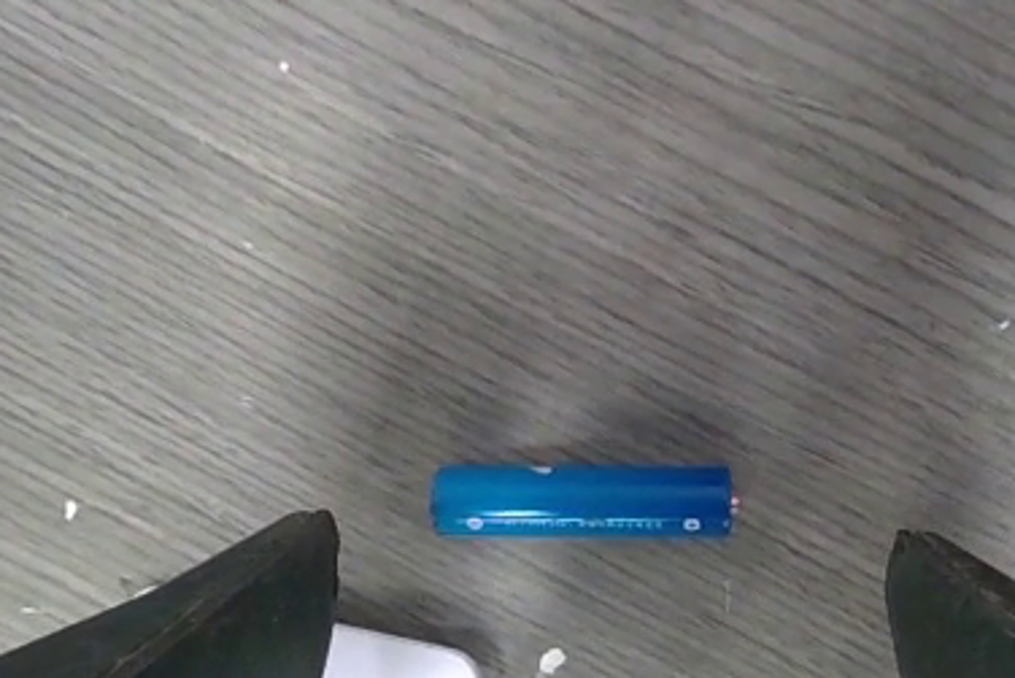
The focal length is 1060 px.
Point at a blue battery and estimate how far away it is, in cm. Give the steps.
Pixel: (476, 501)
Endpoints: (433, 501), (732, 501)
Apparent size = 732 - 433 = 299 px
Actual size ≈ 4.2 cm
Distance from the camera = focal length * actual size / apparent size = 1060 * 4.2 / 299 = 14.9 cm
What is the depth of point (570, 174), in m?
0.146
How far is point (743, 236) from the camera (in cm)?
14.6
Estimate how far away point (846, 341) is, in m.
0.148
